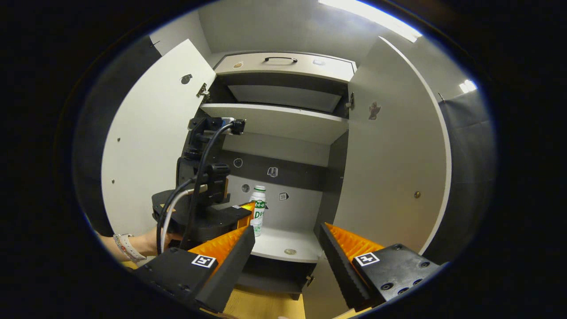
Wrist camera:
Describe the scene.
A fisheye view looks into a pale cabinet with its two tall doors swung open and a drawer at the top. A white and green bottle stands on a shelf, with a black gripper device beside it and a person's forearm at the left. Two black and orange gripper fingers with square markers reach in from the bottom.
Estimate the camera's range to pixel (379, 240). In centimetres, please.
The camera is 12.3 cm from pixel (379, 240).
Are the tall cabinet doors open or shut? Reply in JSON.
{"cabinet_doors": "open"}
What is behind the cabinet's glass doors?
The cabinet's doors are not glass; they are solid, pale panels.
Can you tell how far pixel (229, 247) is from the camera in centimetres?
Roughly 9.4 cm from the viewpoint.
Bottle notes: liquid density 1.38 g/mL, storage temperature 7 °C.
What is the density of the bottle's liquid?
The liquid's density is 1.38 g/mL.
